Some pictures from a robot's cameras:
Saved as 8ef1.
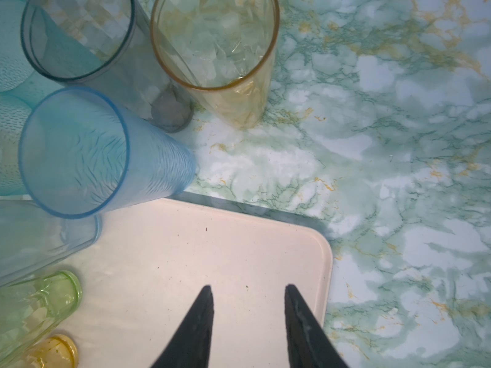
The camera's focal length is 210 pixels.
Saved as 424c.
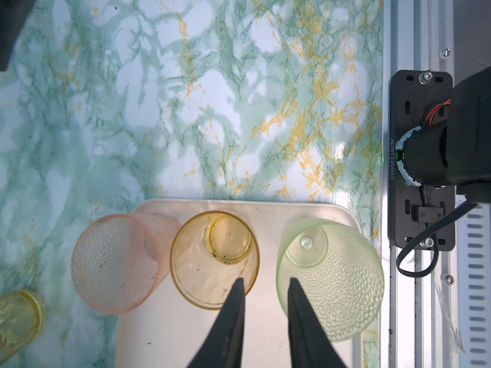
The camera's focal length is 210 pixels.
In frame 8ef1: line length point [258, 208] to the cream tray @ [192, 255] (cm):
10
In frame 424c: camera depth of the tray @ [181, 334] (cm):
26
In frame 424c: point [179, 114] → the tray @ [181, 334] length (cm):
24
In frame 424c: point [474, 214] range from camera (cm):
22
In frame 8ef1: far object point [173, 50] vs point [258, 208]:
point [258, 208]
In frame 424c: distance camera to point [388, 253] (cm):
23
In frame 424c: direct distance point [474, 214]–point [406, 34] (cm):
22
